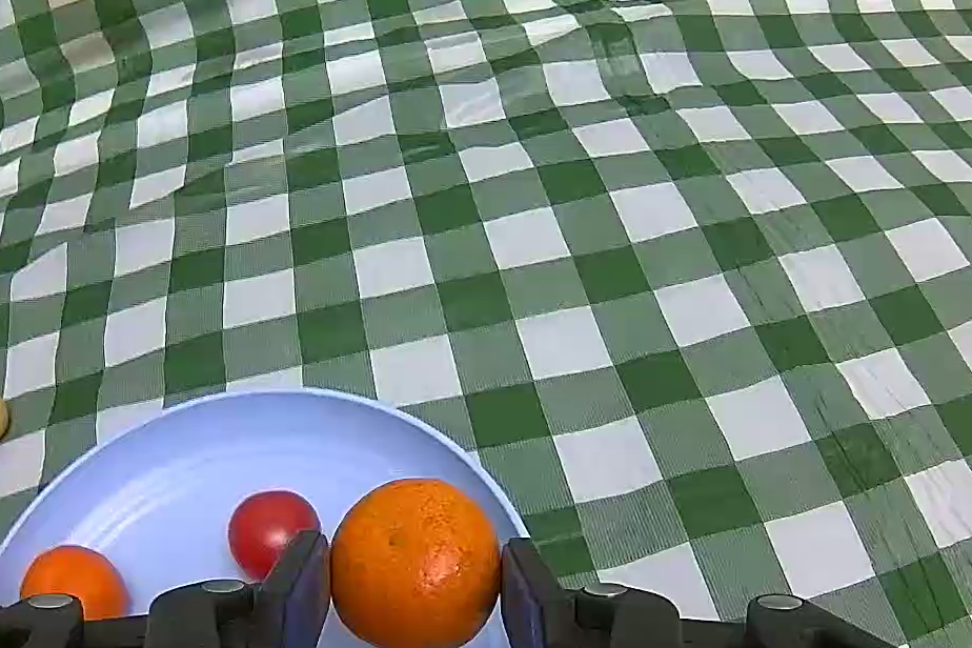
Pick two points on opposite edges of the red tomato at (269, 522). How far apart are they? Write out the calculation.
Actual size ≈ 3.0 cm
Edges: (234, 557), (299, 495)
Apparent size = √((299 − 234)² + (557 − 495)²) = 90 px
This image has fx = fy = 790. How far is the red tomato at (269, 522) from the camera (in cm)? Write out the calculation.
Distance from the camera = focal length × actual size ÷ apparent size = 790 × 3.0 ÷ 90 = 26.3 cm
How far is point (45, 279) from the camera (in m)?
0.387
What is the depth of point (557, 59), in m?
0.429
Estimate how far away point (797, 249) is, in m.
0.321
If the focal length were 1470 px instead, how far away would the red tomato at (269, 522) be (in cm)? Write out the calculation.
Distance from the camera = focal length × actual size ÷ apparent size = 1470 × 3.0 ÷ 90 = 49.0 cm
